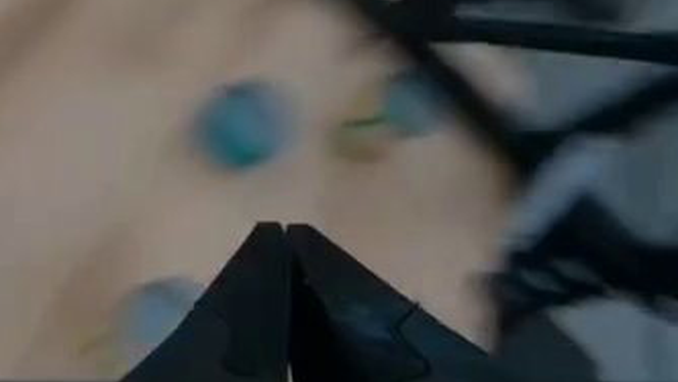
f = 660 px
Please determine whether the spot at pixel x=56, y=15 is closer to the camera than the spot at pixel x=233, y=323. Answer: No.
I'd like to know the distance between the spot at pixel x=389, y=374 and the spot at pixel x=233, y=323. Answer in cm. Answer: 1.7 cm.
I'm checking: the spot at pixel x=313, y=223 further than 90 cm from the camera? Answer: No.
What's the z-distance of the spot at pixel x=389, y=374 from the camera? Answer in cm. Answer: 6.3 cm.
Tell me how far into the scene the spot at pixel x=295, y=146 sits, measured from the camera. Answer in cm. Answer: 54.5 cm.
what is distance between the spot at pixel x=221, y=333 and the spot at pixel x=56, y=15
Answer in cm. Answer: 42.1 cm.
